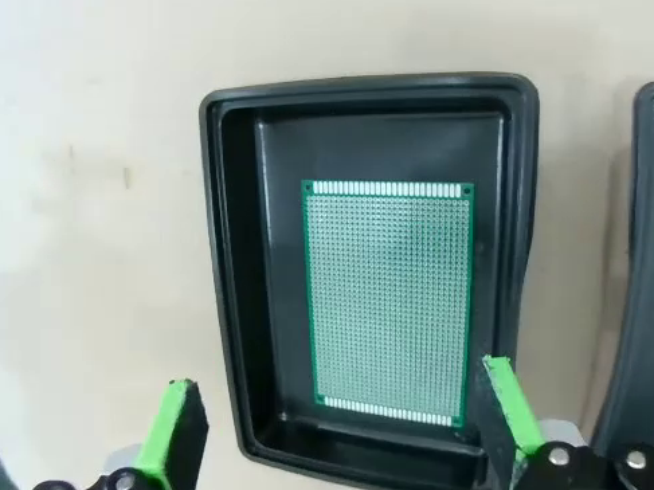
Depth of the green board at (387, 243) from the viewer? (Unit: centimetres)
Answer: roughly 22 centimetres
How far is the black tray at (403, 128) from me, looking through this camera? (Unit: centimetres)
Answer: roughly 20 centimetres
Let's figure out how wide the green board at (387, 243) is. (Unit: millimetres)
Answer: roughly 77 millimetres
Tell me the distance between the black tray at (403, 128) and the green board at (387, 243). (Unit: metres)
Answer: roughly 0.05 metres
